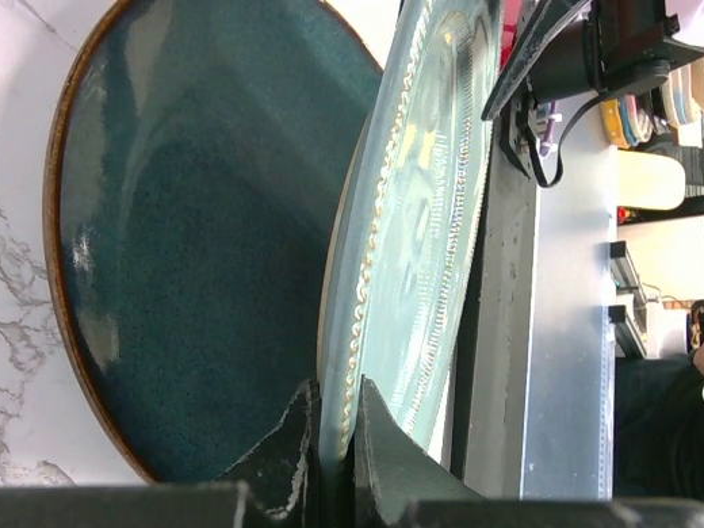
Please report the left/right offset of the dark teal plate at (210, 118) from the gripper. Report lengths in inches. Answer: 1.8 inches left
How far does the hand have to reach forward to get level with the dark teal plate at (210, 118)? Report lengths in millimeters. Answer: 98 millimeters
